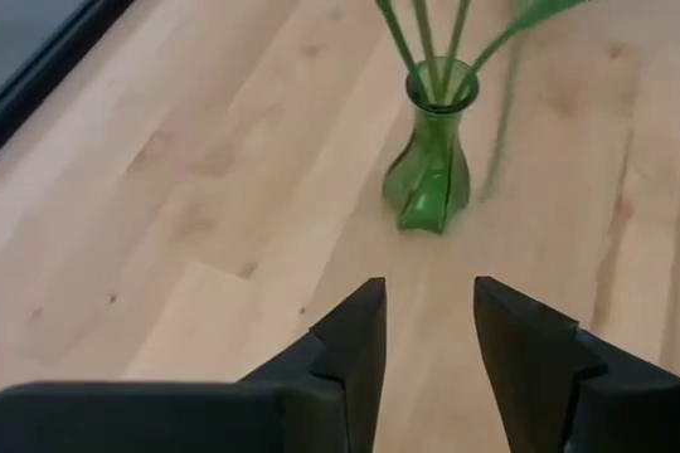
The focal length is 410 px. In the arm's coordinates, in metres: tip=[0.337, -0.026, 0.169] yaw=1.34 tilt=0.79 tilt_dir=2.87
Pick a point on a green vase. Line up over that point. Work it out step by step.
Green vase: pixel (430, 176)
Spot straight below the gripper: (397, 373)
Gap right in the image ≈ 0.020 m
Gap up in the image ≈ 0.113 m
Image right, in the arm's axes = (cos(yaw), sin(yaw)) = (cos(1.34), sin(1.34)) = (0.229, 0.973)
Image up, in the arm's axes = (-sin(yaw), cos(yaw)) = (-0.973, 0.229)
Move = gap right · image right + gap up · image up = 0.020 · (0.229, 0.973) + 0.113 · (-0.973, 0.229) = (-0.105, 0.045) m
Goal = tip + move = (0.337, -0.026) + (-0.105, 0.045) = (0.232, 0.019) m
Length of the move = √((-0.105)² + 0.045²) = 0.114 m
Lined up before moving (within 0.02 m)? 0.114 ≥ 0.02, so no
